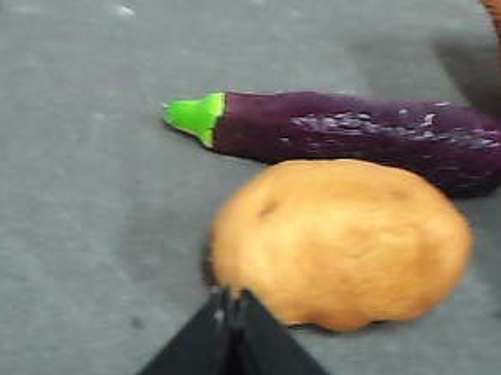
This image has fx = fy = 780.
1. If the gripper ignored the item closer to the image's bottom edge, which of the eggplant or the potato would it pick?
the eggplant
2. If this photo were flipped upside down, would the potato appear above the eggplant?
yes
